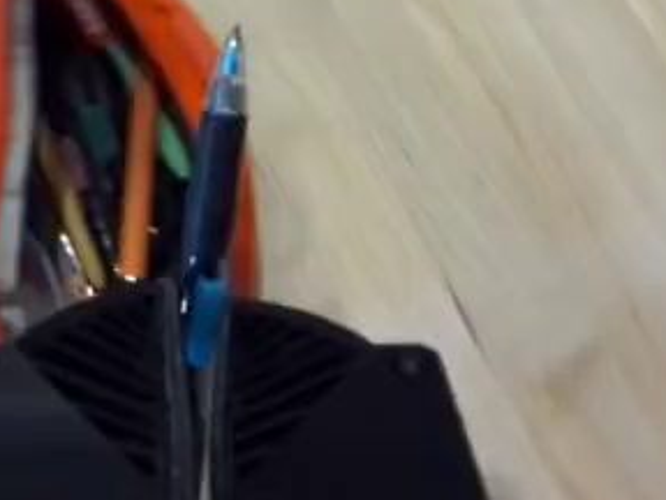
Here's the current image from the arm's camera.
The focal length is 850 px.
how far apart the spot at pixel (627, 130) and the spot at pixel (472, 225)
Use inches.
3.3 inches
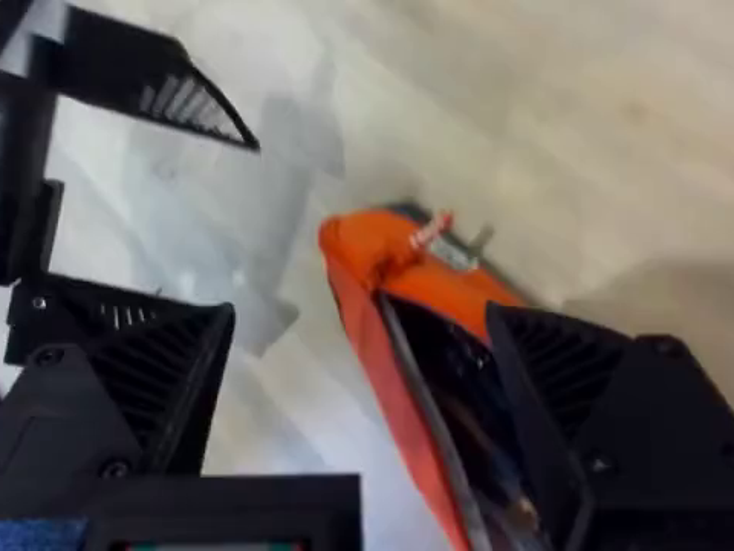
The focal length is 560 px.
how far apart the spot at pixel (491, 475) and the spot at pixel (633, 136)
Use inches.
7.8 inches
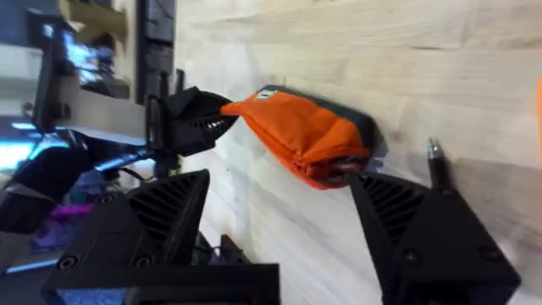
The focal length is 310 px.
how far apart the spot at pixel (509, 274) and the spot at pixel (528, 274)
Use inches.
6.4 inches
